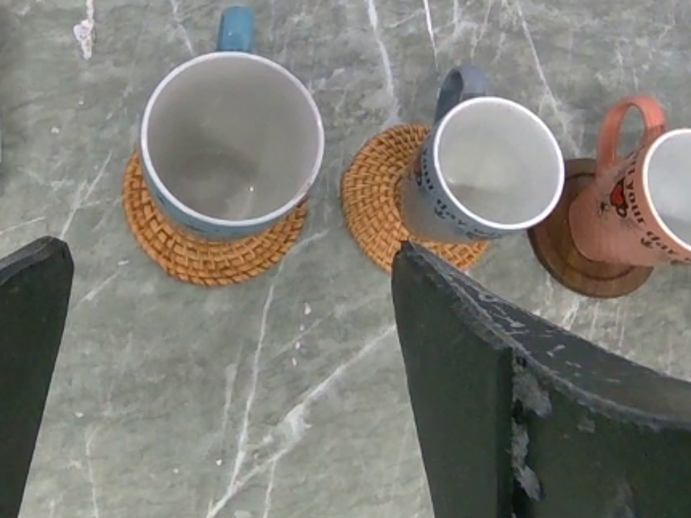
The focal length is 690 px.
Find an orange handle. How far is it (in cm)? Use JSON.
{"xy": [638, 101], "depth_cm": 38.8}
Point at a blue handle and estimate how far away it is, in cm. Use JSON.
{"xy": [464, 85], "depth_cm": 37.4}
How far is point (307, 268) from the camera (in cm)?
40.8
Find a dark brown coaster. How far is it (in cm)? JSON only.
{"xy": [595, 278], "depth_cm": 42.5}
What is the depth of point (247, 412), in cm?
38.0
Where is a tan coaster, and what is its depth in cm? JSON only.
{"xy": [379, 165], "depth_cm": 42.6}
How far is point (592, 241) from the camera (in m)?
0.406
